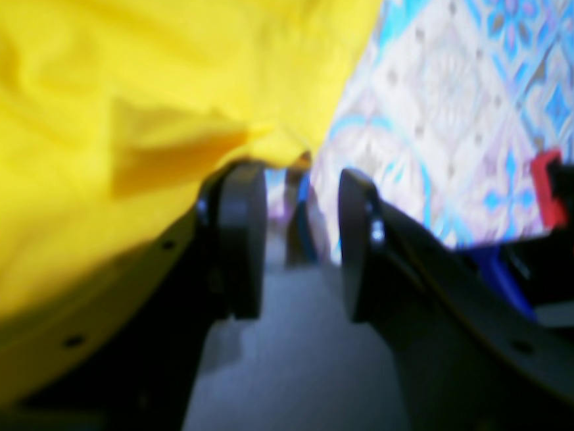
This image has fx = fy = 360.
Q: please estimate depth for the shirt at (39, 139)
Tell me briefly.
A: Roughly 11.5 centimetres.
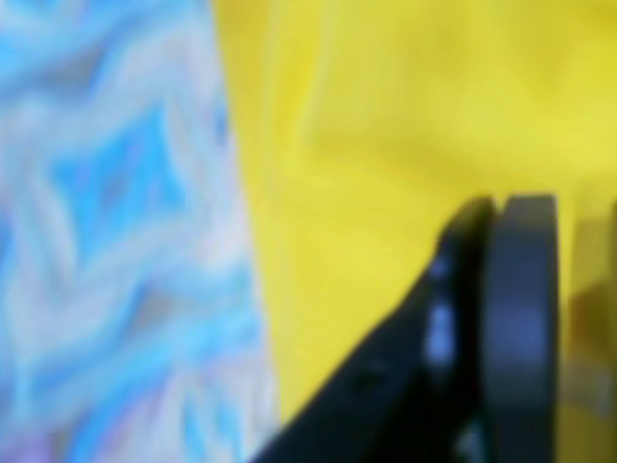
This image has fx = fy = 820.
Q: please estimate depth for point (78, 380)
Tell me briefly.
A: Roughly 19.6 centimetres.
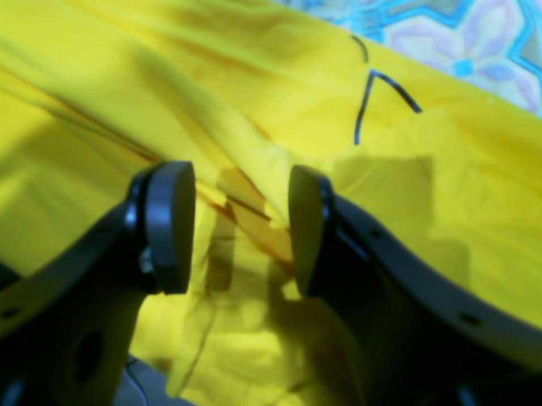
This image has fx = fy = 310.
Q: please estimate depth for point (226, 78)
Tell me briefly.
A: Roughly 16.7 centimetres.
